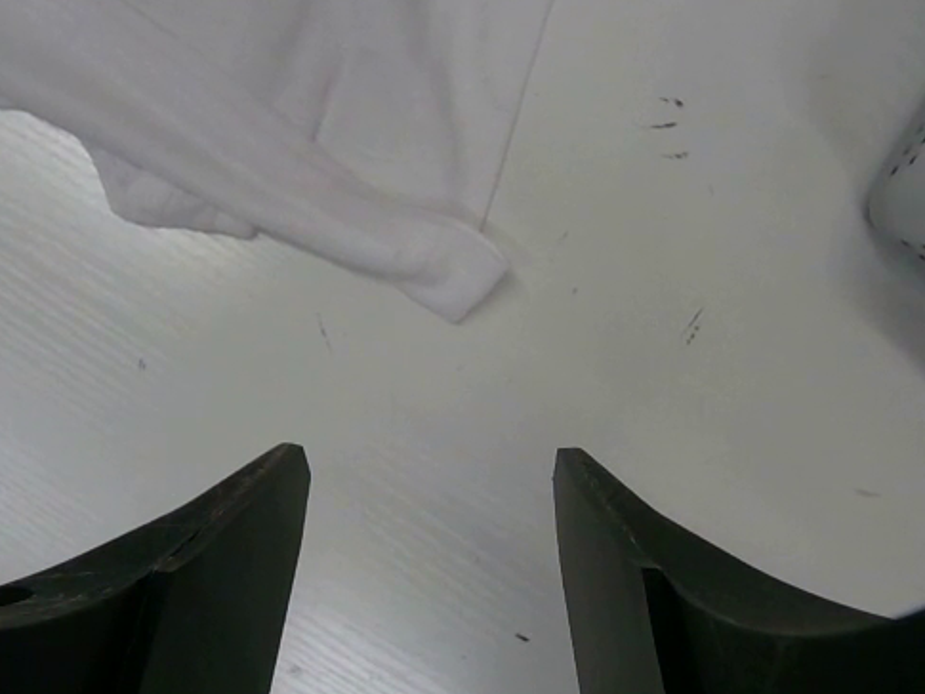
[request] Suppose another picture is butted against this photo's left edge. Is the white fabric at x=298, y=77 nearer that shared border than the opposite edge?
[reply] Yes.
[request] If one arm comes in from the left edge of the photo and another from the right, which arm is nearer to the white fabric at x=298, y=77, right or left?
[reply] Left.
